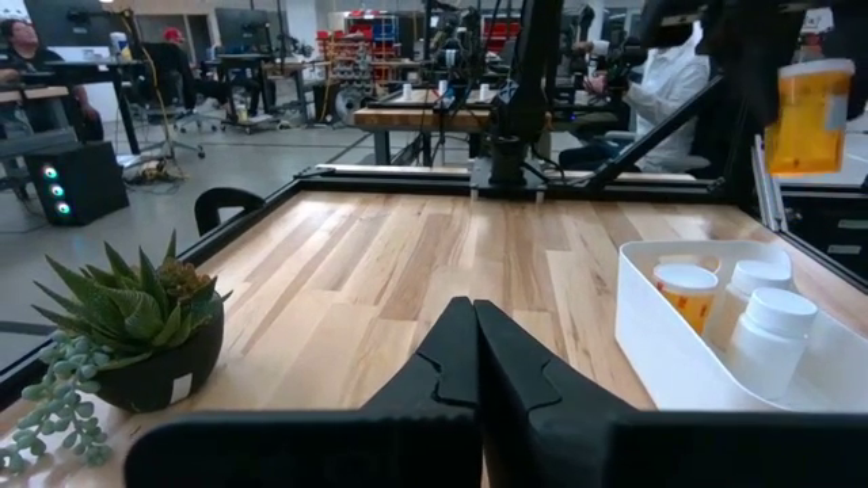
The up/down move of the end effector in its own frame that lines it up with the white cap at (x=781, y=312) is 3.3 inches down.
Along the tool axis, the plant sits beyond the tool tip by 5.4 inches.
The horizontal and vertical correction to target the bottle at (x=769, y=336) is 8.4 inches right and 4.0 inches down.
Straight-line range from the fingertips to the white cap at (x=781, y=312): 11.2 inches.
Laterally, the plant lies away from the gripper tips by 7.5 inches left.
